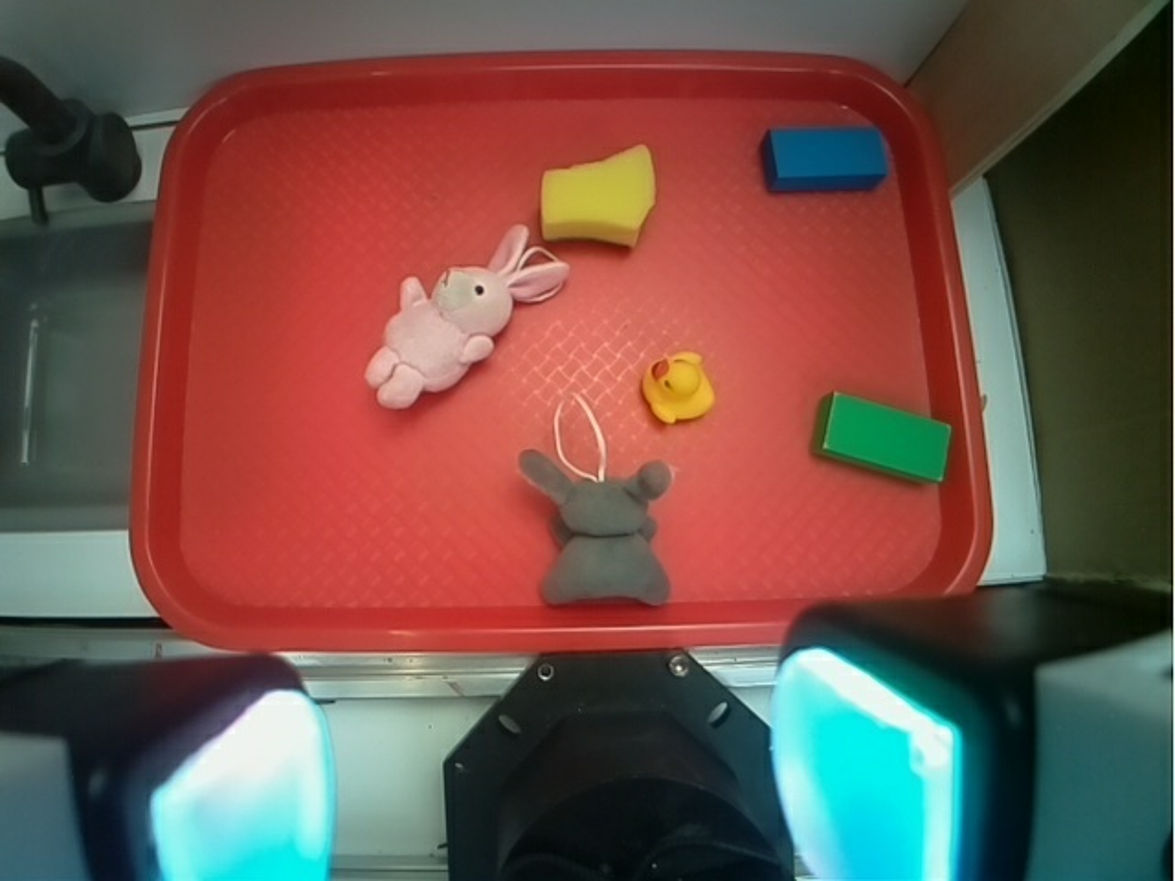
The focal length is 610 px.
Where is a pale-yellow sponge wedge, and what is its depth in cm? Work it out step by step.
Location: (599, 197)
Opposite edges: (540, 197), (654, 197)
Apparent span = 654 - 540 = 114 px
Real span: about 5.3 cm
Depth = focal length * real span / apparent span = 610 * 5.3 / 114 = 28.4 cm
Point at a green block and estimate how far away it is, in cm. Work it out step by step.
Location: (882, 435)
Opposite edges: (818, 421), (947, 456)
Apparent span = sqrt((947 - 818)^2 + (456 - 421)^2) = 134 px
Real span: about 6.4 cm
Depth = focal length * real span / apparent span = 610 * 6.4 / 134 = 29.1 cm
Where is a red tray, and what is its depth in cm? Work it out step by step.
Location: (278, 514)
Opposite edges: (143, 359), (971, 345)
Apparent span = sqrt((971 - 143)^2 + (359 - 345)^2) = 828 px
Real span: about 41.0 cm
Depth = focal length * real span / apparent span = 610 * 41.0 / 828 = 30.2 cm
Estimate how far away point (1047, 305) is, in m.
0.288
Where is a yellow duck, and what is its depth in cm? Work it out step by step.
Location: (676, 388)
Opposite edges: (665, 359), (688, 419)
Apparent span = sqrt((688 - 665)^2 + (419 - 359)^2) = 64 px
Real span: about 3.1 cm
Depth = focal length * real span / apparent span = 610 * 3.1 / 64 = 29.5 cm
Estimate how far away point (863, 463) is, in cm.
28.4
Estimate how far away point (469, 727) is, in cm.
28.7
